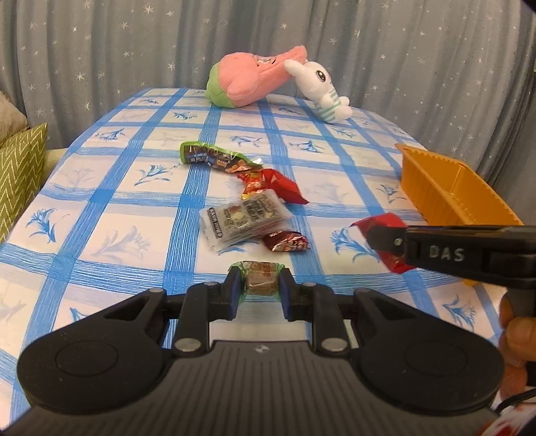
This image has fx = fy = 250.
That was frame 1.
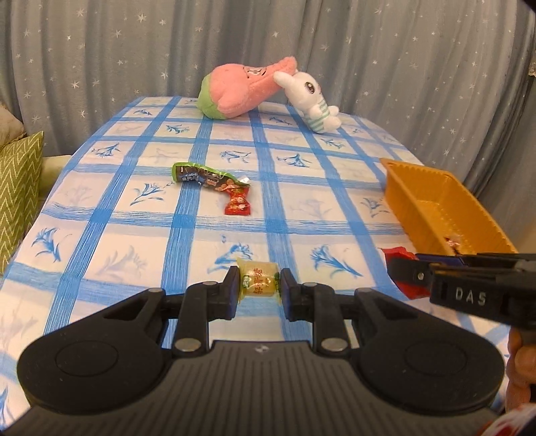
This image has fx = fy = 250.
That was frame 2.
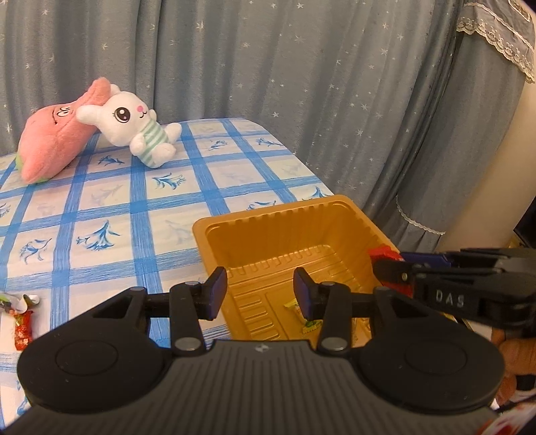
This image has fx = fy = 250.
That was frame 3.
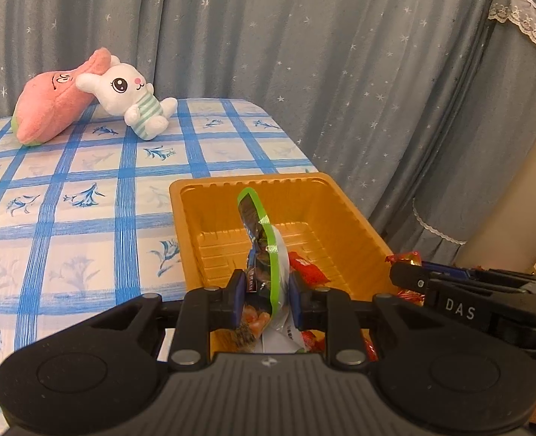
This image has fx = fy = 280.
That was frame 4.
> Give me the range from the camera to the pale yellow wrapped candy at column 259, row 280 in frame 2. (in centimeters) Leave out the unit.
13.8
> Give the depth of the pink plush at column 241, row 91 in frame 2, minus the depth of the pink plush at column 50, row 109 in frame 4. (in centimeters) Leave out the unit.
13.5
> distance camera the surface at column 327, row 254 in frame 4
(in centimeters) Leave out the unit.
35.6
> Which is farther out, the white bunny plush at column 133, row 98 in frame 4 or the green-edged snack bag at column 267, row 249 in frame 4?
white bunny plush
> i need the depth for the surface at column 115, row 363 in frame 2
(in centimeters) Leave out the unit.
4.6
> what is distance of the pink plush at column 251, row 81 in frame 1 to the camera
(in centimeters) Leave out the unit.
46.2
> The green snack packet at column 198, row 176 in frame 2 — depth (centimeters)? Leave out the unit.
33.4
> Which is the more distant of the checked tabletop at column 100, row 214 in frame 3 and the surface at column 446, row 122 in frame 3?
surface at column 446, row 122 in frame 3
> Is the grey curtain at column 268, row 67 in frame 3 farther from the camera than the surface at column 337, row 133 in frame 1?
yes
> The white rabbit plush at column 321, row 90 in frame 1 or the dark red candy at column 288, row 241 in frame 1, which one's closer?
dark red candy
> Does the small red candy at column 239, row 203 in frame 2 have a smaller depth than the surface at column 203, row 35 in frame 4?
yes
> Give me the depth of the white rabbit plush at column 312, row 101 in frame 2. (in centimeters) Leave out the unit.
50.7
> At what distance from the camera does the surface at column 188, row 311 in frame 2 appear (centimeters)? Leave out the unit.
7.7
